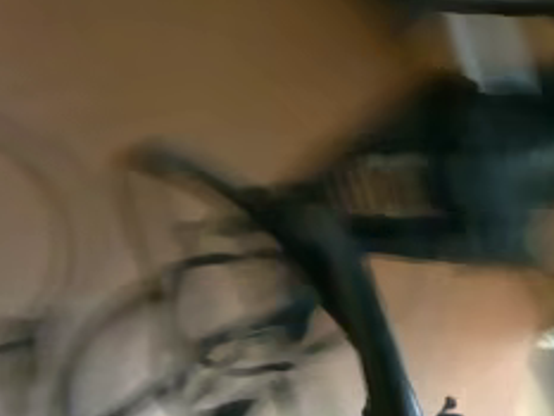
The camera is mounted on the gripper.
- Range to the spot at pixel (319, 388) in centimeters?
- approx. 58.6 cm
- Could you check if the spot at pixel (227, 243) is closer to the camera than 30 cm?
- no
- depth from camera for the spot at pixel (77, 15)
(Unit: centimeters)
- approx. 51.9 cm
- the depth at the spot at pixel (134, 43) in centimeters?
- approx. 54.9 cm
